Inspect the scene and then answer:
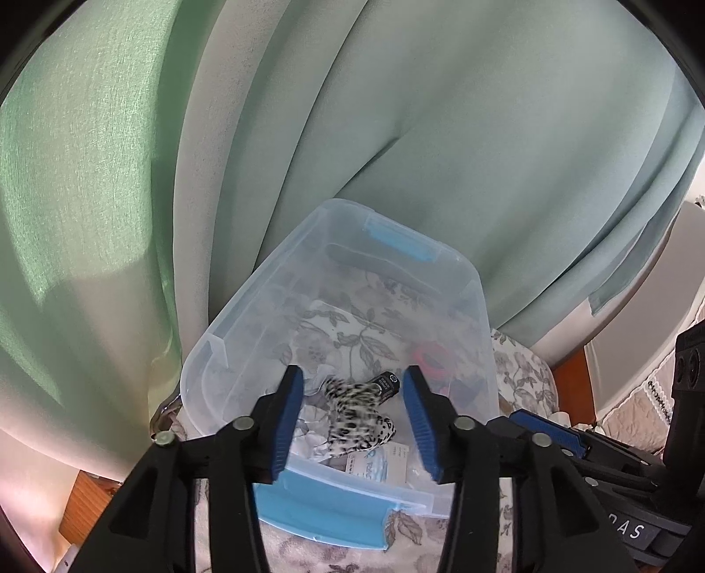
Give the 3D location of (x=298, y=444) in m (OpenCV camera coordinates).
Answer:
(-0.048, 0.127, 0.219)

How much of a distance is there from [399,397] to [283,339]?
175 millimetres

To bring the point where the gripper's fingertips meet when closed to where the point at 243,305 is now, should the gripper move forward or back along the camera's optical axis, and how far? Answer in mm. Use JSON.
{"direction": "forward", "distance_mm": 40}

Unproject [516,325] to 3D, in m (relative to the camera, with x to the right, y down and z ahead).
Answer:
(0.346, 0.047, 0.492)

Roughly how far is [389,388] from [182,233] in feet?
0.935

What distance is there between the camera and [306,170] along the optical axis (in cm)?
31.7

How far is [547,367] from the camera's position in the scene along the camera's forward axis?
1.697ft

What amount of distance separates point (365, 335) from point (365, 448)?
7.67 inches

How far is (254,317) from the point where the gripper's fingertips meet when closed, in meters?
0.102

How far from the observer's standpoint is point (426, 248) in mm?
335

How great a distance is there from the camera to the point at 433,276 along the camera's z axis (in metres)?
0.354

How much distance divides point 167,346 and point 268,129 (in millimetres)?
390

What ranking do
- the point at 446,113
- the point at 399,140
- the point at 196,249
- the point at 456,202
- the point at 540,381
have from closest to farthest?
the point at 196,249 → the point at 446,113 → the point at 399,140 → the point at 456,202 → the point at 540,381

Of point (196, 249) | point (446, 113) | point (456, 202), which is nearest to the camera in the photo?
point (196, 249)

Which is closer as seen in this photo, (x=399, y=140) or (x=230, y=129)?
(x=230, y=129)

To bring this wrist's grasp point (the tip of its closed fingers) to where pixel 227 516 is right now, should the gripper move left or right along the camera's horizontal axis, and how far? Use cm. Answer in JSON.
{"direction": "left", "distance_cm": 2.8}

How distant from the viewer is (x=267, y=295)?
0.209 metres

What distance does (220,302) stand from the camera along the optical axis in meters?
0.377

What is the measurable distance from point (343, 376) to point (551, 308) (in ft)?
1.388

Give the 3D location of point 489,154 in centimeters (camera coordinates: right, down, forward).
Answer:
(17.8, -19.2, 27.8)

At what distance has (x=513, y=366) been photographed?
477mm

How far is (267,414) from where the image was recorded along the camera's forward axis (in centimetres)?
8.4

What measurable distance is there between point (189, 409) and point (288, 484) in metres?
0.072

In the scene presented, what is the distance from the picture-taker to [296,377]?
0.360 feet

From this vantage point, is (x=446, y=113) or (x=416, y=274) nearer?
(x=446, y=113)

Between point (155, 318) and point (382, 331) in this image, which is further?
point (382, 331)

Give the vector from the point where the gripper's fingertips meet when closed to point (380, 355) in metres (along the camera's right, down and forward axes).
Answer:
(0.043, 0.040, 0.259)
